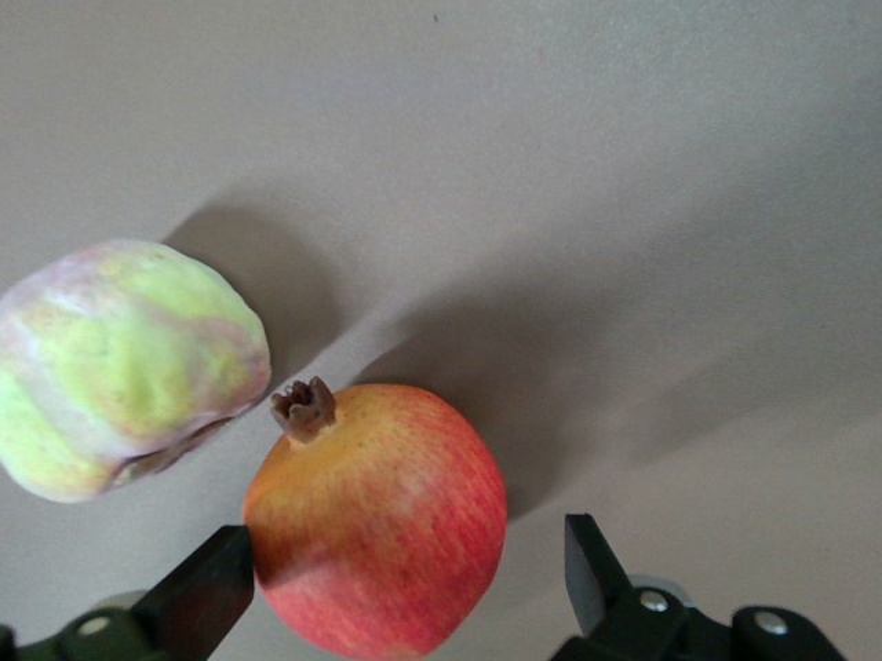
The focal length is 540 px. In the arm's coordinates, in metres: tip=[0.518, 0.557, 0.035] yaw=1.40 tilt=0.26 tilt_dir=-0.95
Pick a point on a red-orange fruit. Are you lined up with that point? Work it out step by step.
Red-orange fruit: pixel (375, 518)
Going straight down, the gripper lands at: (409, 526)
Offset right in the picture ~ -0.002 m
Offset up in the picture ~ 0.023 m
Picture right, in the arm's axes = (cos(yaw), sin(yaw)) = (cos(1.40), sin(1.40)) = (0.170, 0.985)
Picture up, in the arm's axes = (-sin(yaw), cos(yaw)) = (-0.985, 0.170)
Move = offset right * picture right + offset up * picture up = -0.002 * (0.170, 0.985) + 0.023 * (-0.985, 0.170) = (-0.023, 0.002) m
New position = tip + move = (0.518, 0.557) + (-0.023, 0.002) = (0.495, 0.559) m
Length of the move = sqrt((-0.023)**2 + 0.002**2) = 0.023 m
Lined up (within 0.02 m)? 0.023 >= 0.02, so no
